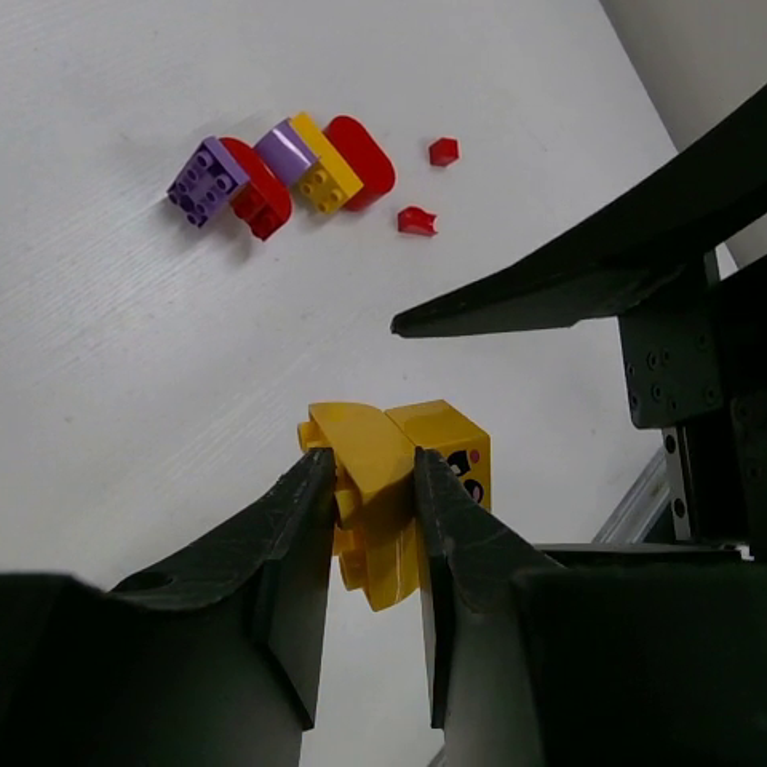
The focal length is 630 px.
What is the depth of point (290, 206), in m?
0.397
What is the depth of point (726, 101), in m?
0.672
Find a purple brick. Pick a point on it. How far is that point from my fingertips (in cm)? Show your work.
Where the fingertips would meet: at (371, 460), depth ≈ 14.9 cm
Purple brick: at (211, 176), depth ≈ 36.6 cm
Forward = object depth - fingertip depth = 36.6 - 14.9 = 21.7 cm
Right of the fingertips ≈ -10.3 cm
Down from the fingertips ≈ -14.3 cm
Total distance = √(forward² + right² + down²) = √(21.7² + (-10.3)² + (-14.3)²) = 28.0 cm
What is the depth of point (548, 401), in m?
0.570
